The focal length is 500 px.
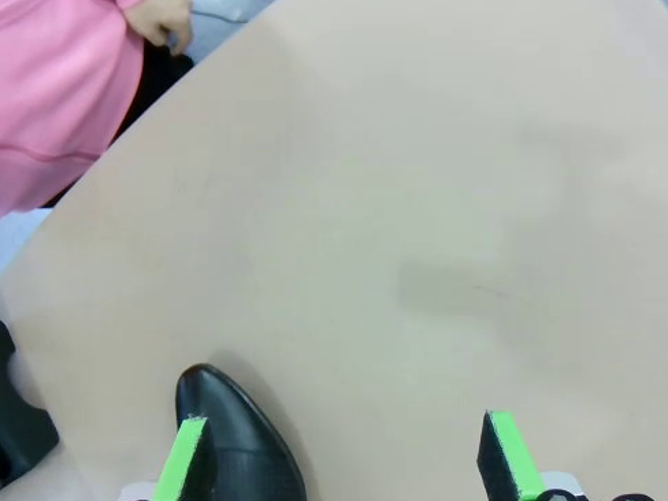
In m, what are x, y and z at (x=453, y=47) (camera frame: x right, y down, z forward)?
(0.092, -0.160, 0.360)

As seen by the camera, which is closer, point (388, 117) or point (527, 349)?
point (527, 349)

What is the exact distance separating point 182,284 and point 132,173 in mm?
120

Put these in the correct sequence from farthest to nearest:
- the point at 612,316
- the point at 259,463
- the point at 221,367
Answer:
the point at 221,367 → the point at 259,463 → the point at 612,316

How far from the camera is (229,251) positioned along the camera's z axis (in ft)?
1.347

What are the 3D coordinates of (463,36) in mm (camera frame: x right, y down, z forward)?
(100, -169, 358)

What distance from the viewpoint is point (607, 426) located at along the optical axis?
320 mm

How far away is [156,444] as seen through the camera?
17.05 inches

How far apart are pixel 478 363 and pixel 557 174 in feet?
0.498

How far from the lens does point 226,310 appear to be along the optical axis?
0.411 metres

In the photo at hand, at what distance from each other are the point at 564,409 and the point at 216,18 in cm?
143.6

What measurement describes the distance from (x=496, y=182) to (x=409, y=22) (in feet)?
0.482

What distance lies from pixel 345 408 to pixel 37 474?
0.416 m

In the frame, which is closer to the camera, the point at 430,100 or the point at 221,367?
the point at 430,100

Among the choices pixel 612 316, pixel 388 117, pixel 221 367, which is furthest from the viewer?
pixel 221 367

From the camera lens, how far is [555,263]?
0.337 meters

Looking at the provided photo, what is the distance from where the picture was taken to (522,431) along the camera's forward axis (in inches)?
13.37

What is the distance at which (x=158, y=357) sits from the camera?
432 mm

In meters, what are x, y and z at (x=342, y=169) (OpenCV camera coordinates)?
(0.007, -0.063, 0.384)

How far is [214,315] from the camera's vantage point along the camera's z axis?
16.32 inches

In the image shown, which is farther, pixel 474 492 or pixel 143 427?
pixel 143 427

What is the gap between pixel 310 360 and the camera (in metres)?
0.389

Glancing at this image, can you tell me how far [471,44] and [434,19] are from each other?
0.037 metres
